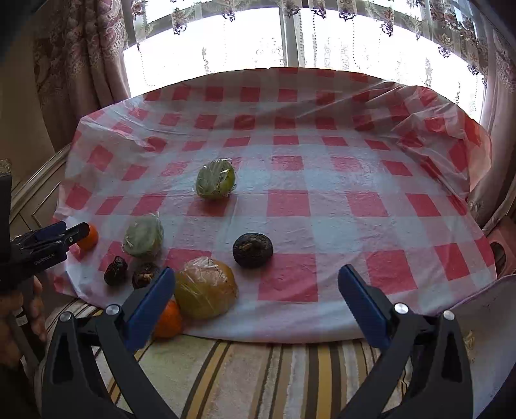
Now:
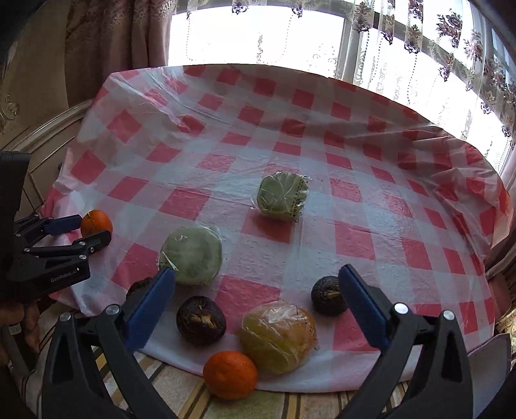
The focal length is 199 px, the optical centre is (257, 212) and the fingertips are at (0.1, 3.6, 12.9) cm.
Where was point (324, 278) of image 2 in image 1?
[242, 235]
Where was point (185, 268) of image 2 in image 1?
[137, 243]
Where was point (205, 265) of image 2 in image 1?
[147, 238]
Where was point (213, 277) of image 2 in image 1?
[154, 246]
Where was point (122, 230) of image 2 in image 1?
[105, 235]
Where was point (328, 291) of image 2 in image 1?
[242, 245]
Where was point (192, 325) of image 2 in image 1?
[139, 281]
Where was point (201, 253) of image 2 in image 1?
[146, 230]
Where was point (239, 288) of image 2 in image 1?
[180, 256]
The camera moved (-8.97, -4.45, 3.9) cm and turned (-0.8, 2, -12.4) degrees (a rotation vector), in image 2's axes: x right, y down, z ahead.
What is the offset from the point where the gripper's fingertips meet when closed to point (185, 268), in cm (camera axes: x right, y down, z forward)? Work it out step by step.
Same point in image 1: (137, 243)
Lens distortion: too large to triangulate
Depth by eye ~ 15.3 cm
Right of the camera ~ -6.0 cm
Down from the camera ~ 4.7 cm
Offset = (right, down, depth) - fingertips = (-6.0, 4.7, 15.3) - (0.1, 3.6, 12.9) = (-6.1, 1.1, 2.4) cm
Between the fingers? no
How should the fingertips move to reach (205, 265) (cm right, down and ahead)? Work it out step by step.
Same point in image 1: (147, 238)
Lens distortion: too large to triangulate
Depth by eye ~ 15.4 cm
Right of the camera ~ -4.2 cm
Down from the camera ~ 4.3 cm
Offset = (right, down, depth) - fingertips = (-4.2, 4.3, 15.4) - (0.1, 3.6, 12.9) = (-4.3, 0.7, 2.5) cm
Between the fingers? no
